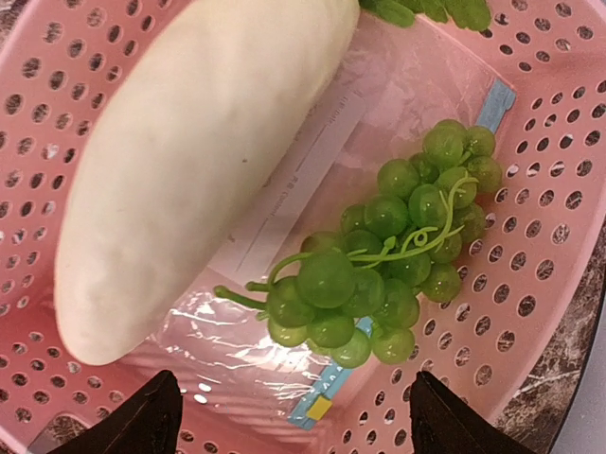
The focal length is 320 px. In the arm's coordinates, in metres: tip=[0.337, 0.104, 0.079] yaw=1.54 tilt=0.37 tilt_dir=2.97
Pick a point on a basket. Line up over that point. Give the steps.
Basket: pixel (68, 54)
Going straight down, the gripper lands at: (291, 346)
Error right in the image: about -0.087 m
Error up in the image: about 0.120 m
Image right, in the arm's axes = (cos(yaw), sin(yaw)) = (cos(1.54), sin(1.54)) = (0.031, 1.000)
Image up, in the arm's axes = (-sin(yaw), cos(yaw)) = (-1.000, 0.031)
Move = error right * image right + error up * image up = -0.087 * (0.031, 1.000) + 0.120 * (-1.000, 0.031) = (-0.123, -0.083) m
Goal = tip + move = (0.337, 0.104) + (-0.123, -0.083) = (0.214, 0.021) m
Length of the move = sqrt((-0.123)^2 + (-0.083)^2) = 0.148 m
Lined up before the move (within 0.02 m)? 0.148 >= 0.02, so no
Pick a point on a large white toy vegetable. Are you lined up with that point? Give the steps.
Large white toy vegetable: pixel (209, 111)
Going straight down, the gripper lands at: (291, 346)
Error right in the image: about -0.025 m
Error up in the image: about 0.088 m
Image right, in the arm's axes = (cos(yaw), sin(yaw)) = (cos(1.54), sin(1.54)) = (0.031, 1.000)
Image up, in the arm's axes = (-sin(yaw), cos(yaw)) = (-1.000, 0.031)
Move = error right * image right + error up * image up = -0.025 * (0.031, 1.000) + 0.088 * (-1.000, 0.031) = (-0.089, -0.022) m
Goal = tip + move = (0.337, 0.104) + (-0.089, -0.022) = (0.248, 0.082) m
Length of the move = sqrt((-0.089)^2 + (-0.022)^2) = 0.092 m
Lined up (within 0.02 m)? 0.092 >= 0.02, so no
